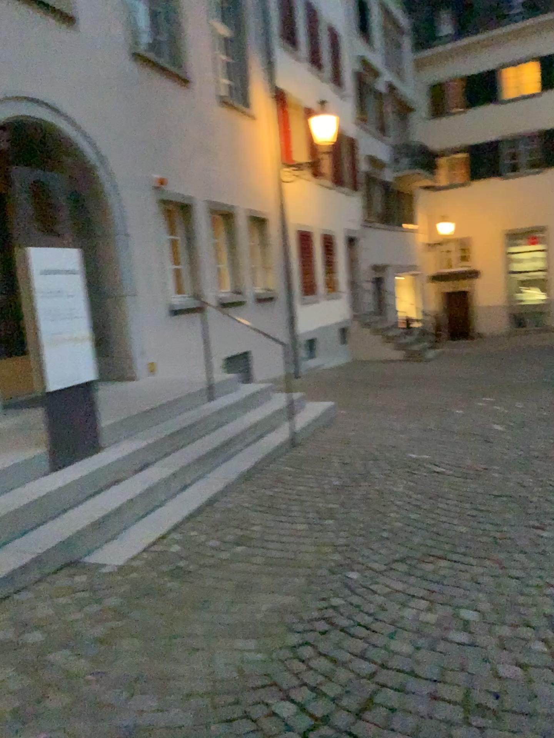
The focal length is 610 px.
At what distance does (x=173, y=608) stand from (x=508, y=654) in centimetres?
147

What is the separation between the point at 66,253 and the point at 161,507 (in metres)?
1.88

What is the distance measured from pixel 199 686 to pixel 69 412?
2.41 m

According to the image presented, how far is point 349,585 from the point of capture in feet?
10.1

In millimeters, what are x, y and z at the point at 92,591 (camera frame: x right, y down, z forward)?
(-912, 1145, 3055)

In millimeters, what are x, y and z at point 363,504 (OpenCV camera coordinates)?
(608, 995, 4254)

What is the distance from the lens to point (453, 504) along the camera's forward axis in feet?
13.8

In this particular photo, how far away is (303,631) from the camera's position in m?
2.64

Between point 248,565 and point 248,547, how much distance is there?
237mm

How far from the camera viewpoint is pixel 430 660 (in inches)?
94.7

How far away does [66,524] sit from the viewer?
141 inches

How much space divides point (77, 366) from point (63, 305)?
429mm

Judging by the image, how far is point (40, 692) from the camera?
7.29 feet

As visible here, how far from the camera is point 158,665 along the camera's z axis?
7.89ft

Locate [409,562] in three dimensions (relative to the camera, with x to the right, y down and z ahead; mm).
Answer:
(725, 1090, 3324)

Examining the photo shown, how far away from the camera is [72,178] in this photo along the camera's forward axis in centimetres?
446

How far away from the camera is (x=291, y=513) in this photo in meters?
4.13

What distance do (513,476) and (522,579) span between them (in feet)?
5.78
